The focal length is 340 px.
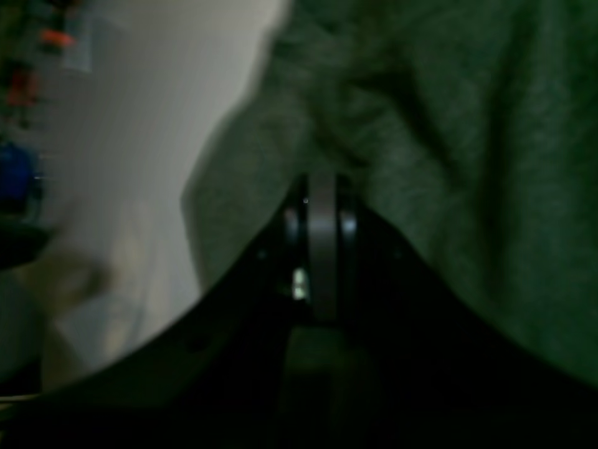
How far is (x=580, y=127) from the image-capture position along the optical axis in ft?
0.406

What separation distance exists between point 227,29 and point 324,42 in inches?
4.96

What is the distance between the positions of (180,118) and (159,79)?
0.240 ft

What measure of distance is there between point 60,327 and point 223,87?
0.355 m

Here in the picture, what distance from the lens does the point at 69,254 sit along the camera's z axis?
1.453 ft

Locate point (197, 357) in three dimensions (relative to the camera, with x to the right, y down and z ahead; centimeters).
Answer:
(-1.6, 2.1, 5.6)

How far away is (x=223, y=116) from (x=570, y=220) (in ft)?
0.801

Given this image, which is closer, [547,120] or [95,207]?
[547,120]

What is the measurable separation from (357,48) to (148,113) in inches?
10.01

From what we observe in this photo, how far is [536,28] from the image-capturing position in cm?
13.7

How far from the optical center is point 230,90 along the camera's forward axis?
28.1 cm

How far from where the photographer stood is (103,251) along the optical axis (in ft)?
1.265

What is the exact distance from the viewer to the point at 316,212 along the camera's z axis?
0.093 m

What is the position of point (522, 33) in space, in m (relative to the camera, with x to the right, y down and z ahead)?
(0.098, -0.084, 0.140)

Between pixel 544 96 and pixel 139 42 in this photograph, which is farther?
pixel 139 42

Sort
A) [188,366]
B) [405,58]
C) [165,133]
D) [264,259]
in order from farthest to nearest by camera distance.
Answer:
[165,133], [405,58], [264,259], [188,366]

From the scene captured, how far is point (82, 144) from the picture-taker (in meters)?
0.470

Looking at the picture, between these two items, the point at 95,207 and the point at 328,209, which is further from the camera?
the point at 95,207

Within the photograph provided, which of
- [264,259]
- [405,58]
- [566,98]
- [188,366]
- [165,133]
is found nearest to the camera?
[188,366]

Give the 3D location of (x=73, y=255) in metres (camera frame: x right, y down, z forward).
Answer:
(-0.266, 0.037, 0.434)

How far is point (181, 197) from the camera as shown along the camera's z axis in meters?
0.304

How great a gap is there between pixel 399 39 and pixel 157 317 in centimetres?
27.7

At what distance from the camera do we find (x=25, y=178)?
0.573 metres
